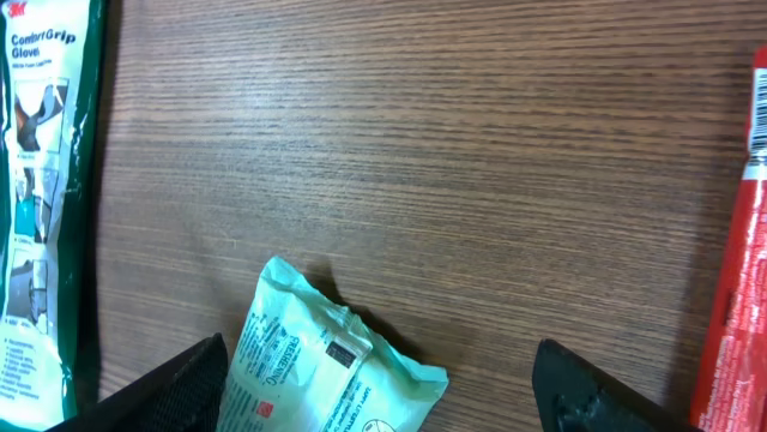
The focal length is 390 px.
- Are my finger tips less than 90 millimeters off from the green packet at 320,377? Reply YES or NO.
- YES.
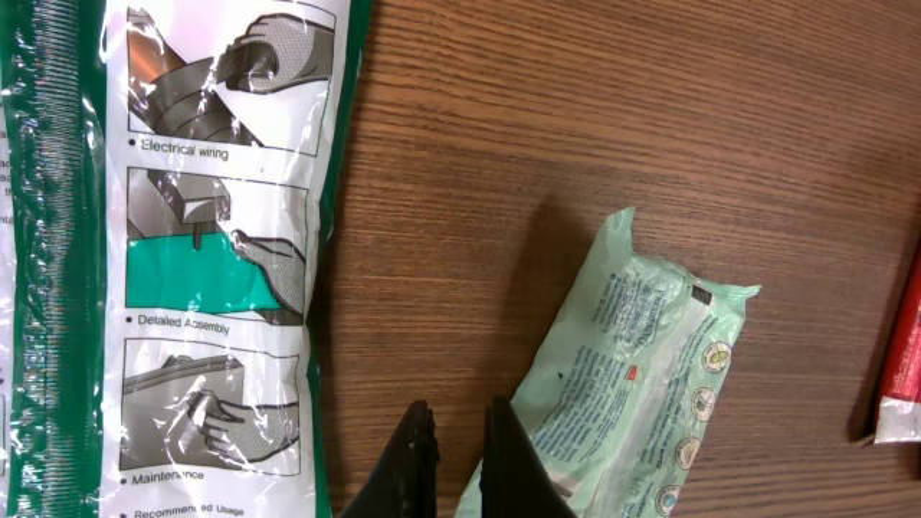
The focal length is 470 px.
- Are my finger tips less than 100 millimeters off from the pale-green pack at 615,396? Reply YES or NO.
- YES.
